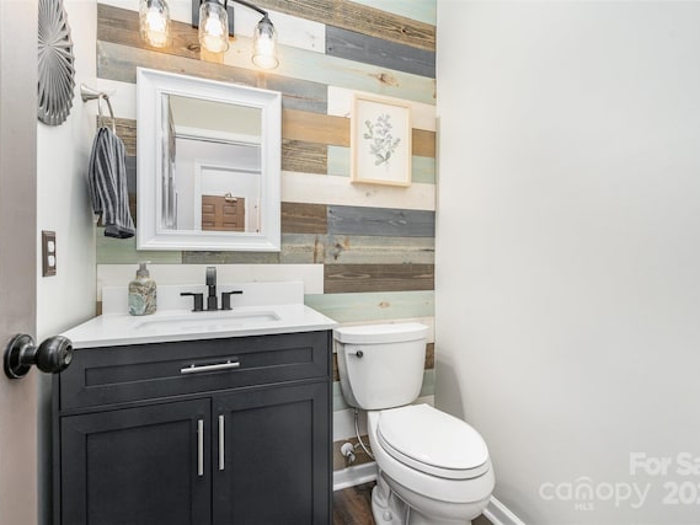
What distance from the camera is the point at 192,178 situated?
5.29 ft

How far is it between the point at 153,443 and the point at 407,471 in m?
0.80

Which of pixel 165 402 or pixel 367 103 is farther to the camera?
pixel 367 103

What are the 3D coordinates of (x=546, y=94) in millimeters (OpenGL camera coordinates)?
(728, 622, -1334)

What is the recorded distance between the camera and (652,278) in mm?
1027

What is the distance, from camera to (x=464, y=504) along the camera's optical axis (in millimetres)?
1131

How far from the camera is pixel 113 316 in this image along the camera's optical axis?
144 centimetres

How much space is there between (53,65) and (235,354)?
99cm

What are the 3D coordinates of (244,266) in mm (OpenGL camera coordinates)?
(-472, -17, -1670)

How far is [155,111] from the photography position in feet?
5.00

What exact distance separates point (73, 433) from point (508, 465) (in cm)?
154

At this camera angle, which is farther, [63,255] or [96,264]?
[96,264]

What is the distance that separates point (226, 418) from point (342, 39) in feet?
5.76

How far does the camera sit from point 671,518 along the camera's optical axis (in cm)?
99

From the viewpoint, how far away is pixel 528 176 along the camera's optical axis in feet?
4.64

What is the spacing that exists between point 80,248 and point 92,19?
2.89ft

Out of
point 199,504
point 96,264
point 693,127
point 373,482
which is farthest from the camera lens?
point 373,482

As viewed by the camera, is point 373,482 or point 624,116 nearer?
point 624,116

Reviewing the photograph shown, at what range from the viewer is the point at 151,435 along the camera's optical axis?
3.65 ft

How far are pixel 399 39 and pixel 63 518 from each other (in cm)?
232

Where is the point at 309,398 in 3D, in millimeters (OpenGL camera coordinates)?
(-140, -477, -1291)

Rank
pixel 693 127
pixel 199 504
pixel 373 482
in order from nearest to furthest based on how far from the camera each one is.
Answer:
1. pixel 693 127
2. pixel 199 504
3. pixel 373 482

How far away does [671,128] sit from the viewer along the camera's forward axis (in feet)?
3.23
